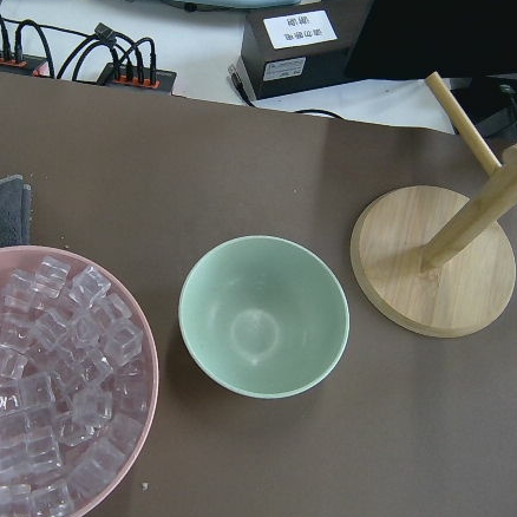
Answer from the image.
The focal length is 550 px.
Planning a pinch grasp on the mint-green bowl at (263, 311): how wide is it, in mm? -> 134
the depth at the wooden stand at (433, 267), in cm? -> 49.6
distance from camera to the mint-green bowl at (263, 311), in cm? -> 47.8
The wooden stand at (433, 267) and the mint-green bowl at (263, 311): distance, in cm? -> 16.2
